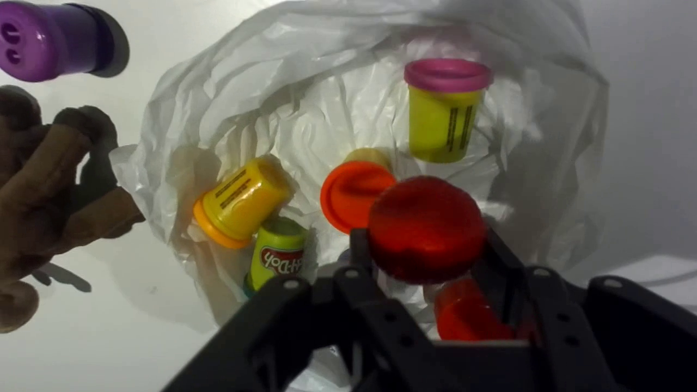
[request] Need depth of the spot at pixel (x=71, y=32) from the camera.
a) 14 cm b) 25 cm c) 8 cm
[reply] b
[request] Calculate the distance from the spot at pixel (x=348, y=98) to the spot at pixel (x=658, y=114).
a) 21 cm b) 38 cm
[reply] a
[request] Say which is more distant from the camera: the spot at pixel (x=434, y=341) or the spot at pixel (x=438, y=237).
a) the spot at pixel (x=438, y=237) b) the spot at pixel (x=434, y=341)
[reply] a
[request] Which object, the spot at pixel (x=138, y=231) or the spot at pixel (x=658, y=114), has more distance to the camera?
a) the spot at pixel (x=138, y=231) b) the spot at pixel (x=658, y=114)
[reply] a
[request] quick q: the spot at pixel (x=618, y=219) under 17 cm from the cam?
a) Yes b) No
[reply] b
